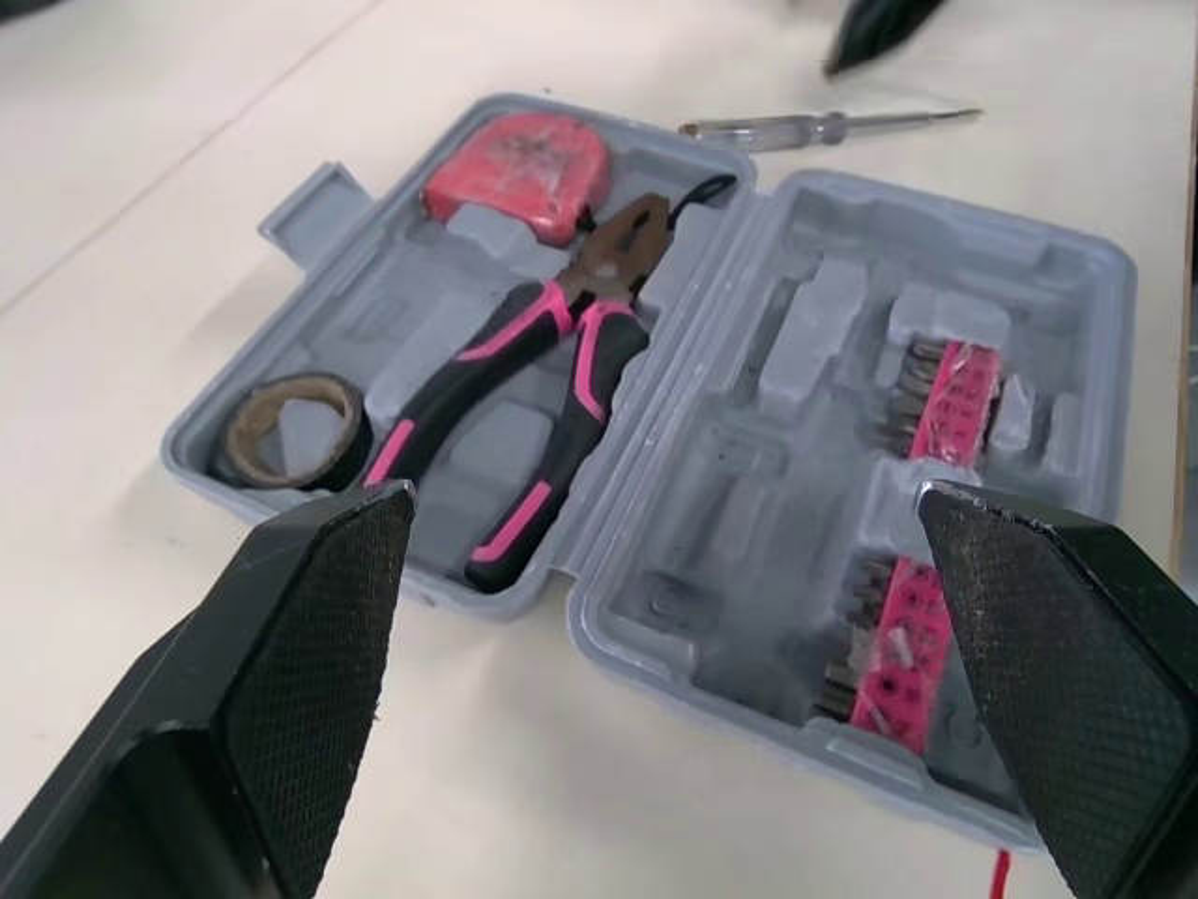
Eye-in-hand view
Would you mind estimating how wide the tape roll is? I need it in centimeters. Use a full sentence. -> The span of the tape roll from edge to edge is 4.5cm.
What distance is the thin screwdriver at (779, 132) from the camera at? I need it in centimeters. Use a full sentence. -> The thin screwdriver at (779, 132) sits 31.2cm from the camera.
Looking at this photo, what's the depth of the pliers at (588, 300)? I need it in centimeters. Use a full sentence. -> The camera depth at the pliers at (588, 300) is 24.6cm.
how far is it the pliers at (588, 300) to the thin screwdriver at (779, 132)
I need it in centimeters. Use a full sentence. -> The real-world distance between the pliers at (588, 300) and the thin screwdriver at (779, 132) is approximately 13.4cm.
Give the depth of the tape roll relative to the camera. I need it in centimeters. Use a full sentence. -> Relative to the camera, the tape roll sits at a depth of 22.6cm.
